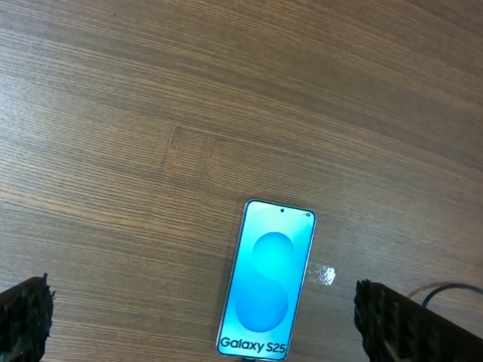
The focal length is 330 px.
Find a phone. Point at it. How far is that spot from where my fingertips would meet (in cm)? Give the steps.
Where the fingertips would meet: pixel (206, 297), depth ≈ 9.5 cm
Phone: pixel (277, 227), depth ≈ 30.1 cm
Forward = object depth − fingertip depth = 30.1 − 9.5 = 20.6 cm
Right of the fingertips ≈ 6.3 cm
Down from the fingertips ≈ 0.9 cm
Total distance = √(forward² + right² + down²) = √(20.6² + 6.3² + 0.9²) = 21.6 cm
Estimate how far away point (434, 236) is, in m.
0.34
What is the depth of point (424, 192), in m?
0.34
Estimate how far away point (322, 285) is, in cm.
32.2
